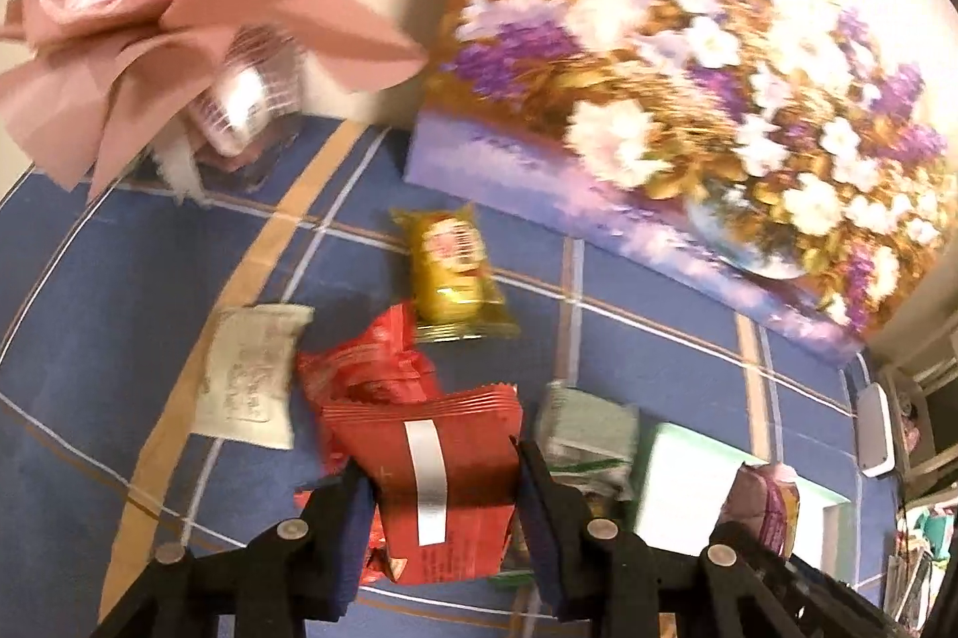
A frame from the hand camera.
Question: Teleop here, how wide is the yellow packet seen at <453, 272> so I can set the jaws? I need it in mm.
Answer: 51 mm

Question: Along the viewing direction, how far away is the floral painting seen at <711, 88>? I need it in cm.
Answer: 21.1 cm

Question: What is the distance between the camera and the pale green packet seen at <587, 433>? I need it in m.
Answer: 0.228 m

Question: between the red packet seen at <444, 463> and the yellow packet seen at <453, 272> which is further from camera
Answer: the yellow packet

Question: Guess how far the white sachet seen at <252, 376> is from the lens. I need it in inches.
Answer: 8.6 in

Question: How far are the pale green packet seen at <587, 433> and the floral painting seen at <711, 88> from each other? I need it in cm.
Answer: 26.8 cm

